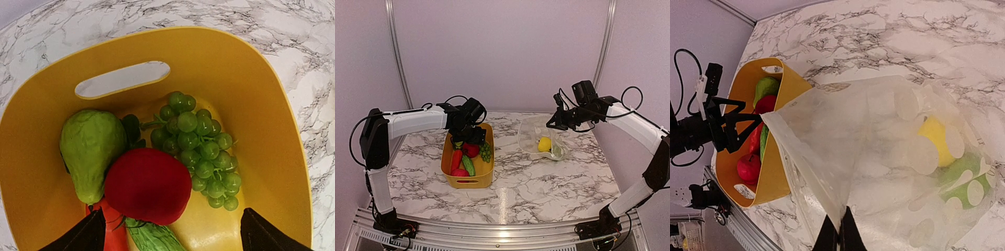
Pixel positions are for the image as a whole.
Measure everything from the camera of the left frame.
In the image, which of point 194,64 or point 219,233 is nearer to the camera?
point 194,64

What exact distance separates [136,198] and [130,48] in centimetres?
10.7

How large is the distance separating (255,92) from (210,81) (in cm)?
4.8

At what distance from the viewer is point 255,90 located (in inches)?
4.65

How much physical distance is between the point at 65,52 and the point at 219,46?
9.27 inches

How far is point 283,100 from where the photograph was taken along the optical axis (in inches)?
3.71

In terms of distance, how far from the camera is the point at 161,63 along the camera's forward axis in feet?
0.443

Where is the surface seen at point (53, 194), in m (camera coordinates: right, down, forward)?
(-0.115, 0.064, 0.139)

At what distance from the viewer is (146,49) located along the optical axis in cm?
11.2

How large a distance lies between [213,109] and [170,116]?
52 millimetres

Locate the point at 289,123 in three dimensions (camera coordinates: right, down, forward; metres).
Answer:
(0.074, -0.003, 0.094)

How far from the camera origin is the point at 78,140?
0.137m

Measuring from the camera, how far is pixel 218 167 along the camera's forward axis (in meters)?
0.171

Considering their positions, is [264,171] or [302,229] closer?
[302,229]

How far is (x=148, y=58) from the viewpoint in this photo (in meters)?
0.120

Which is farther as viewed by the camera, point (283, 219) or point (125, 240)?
point (125, 240)

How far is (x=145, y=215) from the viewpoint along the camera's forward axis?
0.123m

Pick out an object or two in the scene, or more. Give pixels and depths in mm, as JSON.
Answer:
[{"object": "green pear-shaped fruit", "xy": [90, 147], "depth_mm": 138}, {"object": "cucumber", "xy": [152, 238], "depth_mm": 153}, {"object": "red apple", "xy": [147, 183], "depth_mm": 126}, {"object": "yellow bin", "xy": [235, 58], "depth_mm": 112}]
